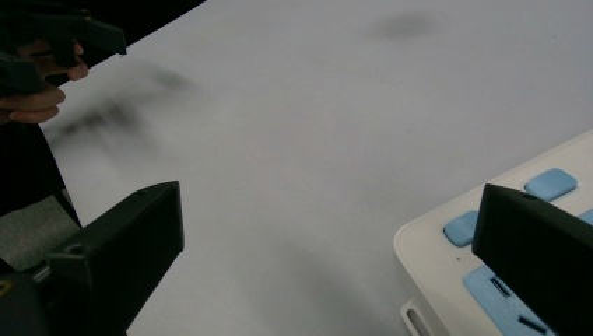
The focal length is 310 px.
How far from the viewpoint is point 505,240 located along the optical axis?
79 mm

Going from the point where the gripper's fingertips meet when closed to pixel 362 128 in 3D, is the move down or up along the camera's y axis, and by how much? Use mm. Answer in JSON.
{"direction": "up", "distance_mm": 37}

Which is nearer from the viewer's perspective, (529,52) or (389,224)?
(389,224)

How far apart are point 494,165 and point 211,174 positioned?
7.78 inches

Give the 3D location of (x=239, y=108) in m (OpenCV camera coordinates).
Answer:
(-0.055, -0.058, 0.297)

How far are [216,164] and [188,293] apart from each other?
0.11 metres

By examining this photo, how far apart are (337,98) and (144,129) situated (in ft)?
0.69

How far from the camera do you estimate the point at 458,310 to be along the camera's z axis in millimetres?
112

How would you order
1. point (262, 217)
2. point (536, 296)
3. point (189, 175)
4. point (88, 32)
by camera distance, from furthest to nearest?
point (88, 32) > point (189, 175) > point (262, 217) > point (536, 296)

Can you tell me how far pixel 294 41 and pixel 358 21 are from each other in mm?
76

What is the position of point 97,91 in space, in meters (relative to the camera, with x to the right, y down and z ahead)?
(-0.285, -0.109, 0.433)

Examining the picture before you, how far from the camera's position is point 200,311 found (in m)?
0.17

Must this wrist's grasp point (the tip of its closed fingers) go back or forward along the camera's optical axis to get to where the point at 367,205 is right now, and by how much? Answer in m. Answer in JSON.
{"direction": "forward", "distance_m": 0.074}

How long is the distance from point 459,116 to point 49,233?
163.3 cm

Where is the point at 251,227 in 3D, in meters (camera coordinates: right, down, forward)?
(-0.030, 0.040, 0.202)

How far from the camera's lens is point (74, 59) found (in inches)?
12.38

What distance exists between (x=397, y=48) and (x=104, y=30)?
28.6 cm

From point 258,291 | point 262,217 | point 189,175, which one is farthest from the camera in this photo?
point 189,175

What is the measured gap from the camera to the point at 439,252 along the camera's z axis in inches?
5.04

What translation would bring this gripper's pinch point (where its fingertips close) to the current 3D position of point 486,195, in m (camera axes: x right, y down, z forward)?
(0.045, 0.001, -0.027)

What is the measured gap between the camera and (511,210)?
0.252 feet

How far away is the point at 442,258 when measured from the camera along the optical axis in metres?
0.13

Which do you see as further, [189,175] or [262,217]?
[189,175]

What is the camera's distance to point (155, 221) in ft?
0.25

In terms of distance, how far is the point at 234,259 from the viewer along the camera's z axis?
0.622ft

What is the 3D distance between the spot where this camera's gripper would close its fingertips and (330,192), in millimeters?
90

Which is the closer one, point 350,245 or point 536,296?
point 536,296
